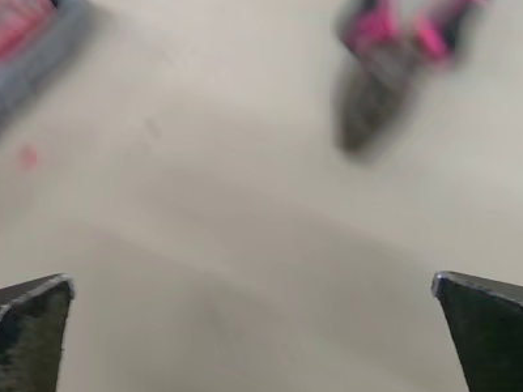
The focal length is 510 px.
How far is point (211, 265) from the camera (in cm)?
16.4
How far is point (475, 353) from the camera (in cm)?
8.5
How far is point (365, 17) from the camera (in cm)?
20.1
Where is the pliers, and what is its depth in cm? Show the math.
Pixel: (391, 54)
Edges: (350, 12), (443, 62)
Apparent size = √((443 − 350)² + (62 − 12)²) = 106 px
Actual size ≈ 4.2 cm
Distance from the camera = focal length × actual size ÷ apparent size = 510 × 4.2 ÷ 106 = 20.2 cm
